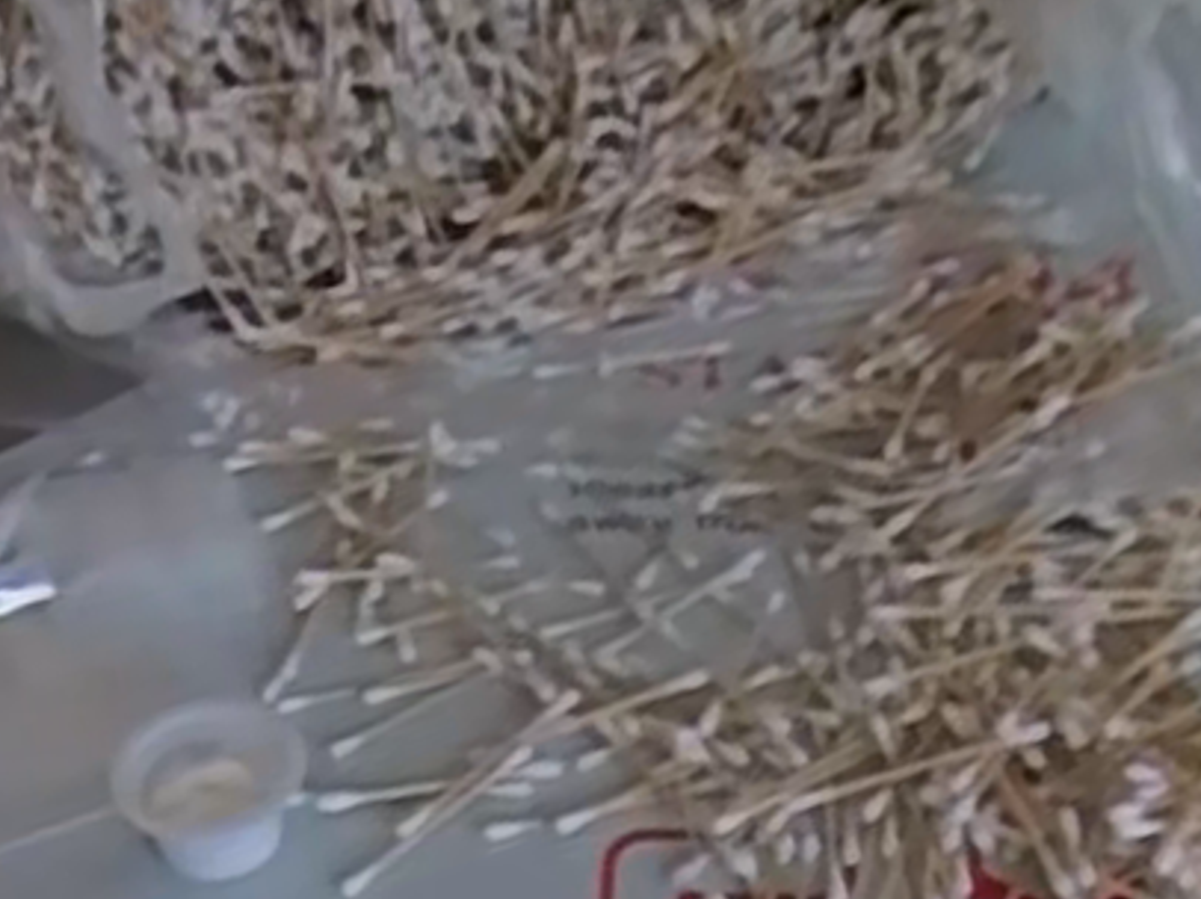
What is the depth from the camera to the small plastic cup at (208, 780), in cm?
62.1
